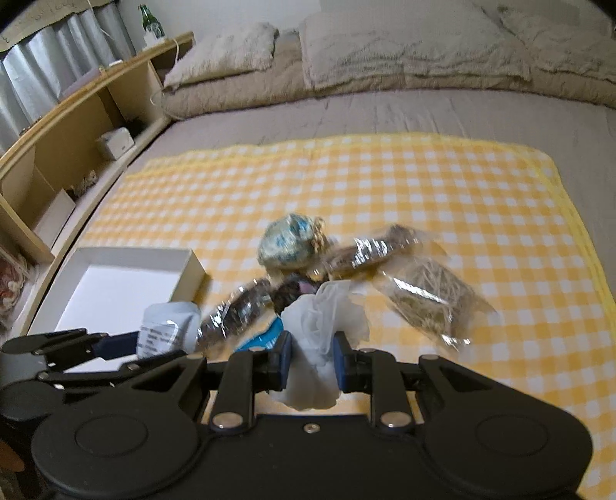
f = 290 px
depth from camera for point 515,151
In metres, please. Depth: 0.404 m.
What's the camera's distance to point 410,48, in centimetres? That's 59.5 cm.
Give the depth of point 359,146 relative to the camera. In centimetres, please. It's roughly 49.9 cm from the lens.
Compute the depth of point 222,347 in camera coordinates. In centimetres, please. Looks like 30.4 cm.
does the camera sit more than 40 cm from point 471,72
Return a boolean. true
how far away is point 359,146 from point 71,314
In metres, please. Somewhere around 0.623 m.
